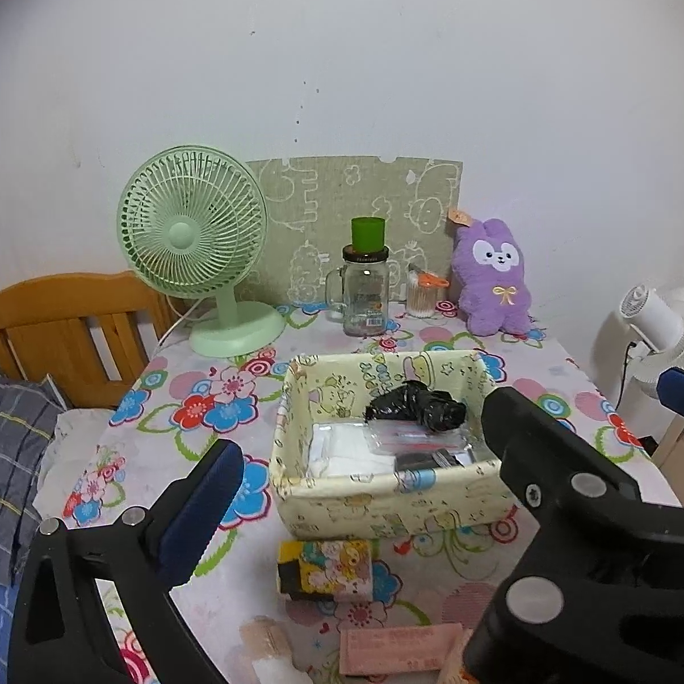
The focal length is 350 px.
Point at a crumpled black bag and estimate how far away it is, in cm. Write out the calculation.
Pixel: (420, 409)
Opposite edges: (375, 397), (466, 414)
Size in pixels = sqrt((466 - 375)^2 + (414 - 397)^2) = 93 px
Actual size: about 9.2 cm
Distance = focal length * actual size / size in pixels = 350 * 9.2 / 93 = 34.6 cm
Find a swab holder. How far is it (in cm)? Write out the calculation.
Pixel: (420, 296)
Opposite edges: (407, 288), (441, 301)
Size in pixels = sqrt((441 - 407)^2 + (301 - 288)^2) = 36 px
Actual size: about 6.7 cm
Distance = focal length * actual size / size in pixels = 350 * 6.7 / 36 = 65.1 cm
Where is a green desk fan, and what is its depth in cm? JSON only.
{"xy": [196, 247], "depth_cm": 37.6}
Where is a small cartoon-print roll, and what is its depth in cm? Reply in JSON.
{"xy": [326, 568], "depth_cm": 22.7}
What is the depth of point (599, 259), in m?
0.70
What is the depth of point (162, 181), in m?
0.33
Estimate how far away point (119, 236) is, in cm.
35.5
